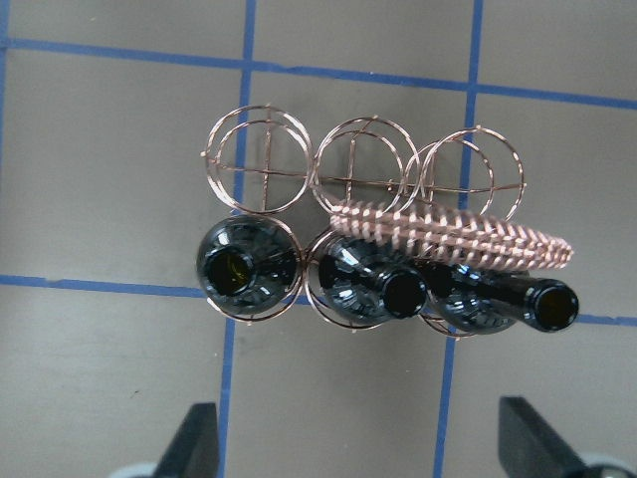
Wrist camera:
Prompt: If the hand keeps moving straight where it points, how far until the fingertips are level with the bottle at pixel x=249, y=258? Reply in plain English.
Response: Ignoring sideways offset, the bottle at pixel x=249, y=258 is ahead of the fingertips along the gripper's axis by 0.073 metres.

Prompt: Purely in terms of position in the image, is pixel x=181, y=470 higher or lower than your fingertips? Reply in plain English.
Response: Pixel x=181, y=470 is lower in the image.

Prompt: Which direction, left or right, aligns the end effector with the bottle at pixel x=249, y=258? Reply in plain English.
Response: With the gripper as reference, the bottle at pixel x=249, y=258 sits to the left.

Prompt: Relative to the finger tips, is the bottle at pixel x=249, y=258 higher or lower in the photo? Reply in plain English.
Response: The bottle at pixel x=249, y=258 is higher in the photo.

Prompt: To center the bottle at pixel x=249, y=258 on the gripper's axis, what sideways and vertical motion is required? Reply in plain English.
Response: Aligning the claw with the bottle at pixel x=249, y=258 in the gripper's own frame takes 0.048 metres to the left and 0.043 metres up.

